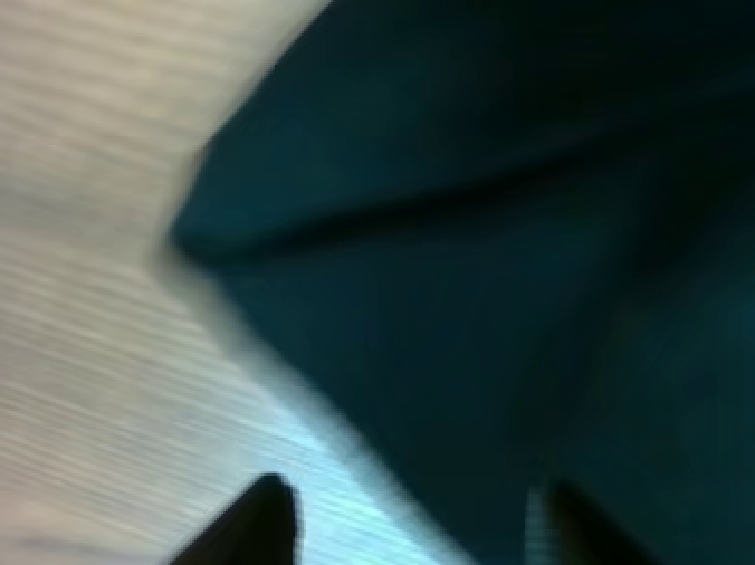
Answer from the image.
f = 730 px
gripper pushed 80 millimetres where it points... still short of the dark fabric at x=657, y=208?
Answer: No
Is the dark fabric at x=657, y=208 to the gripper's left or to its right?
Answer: That's right.
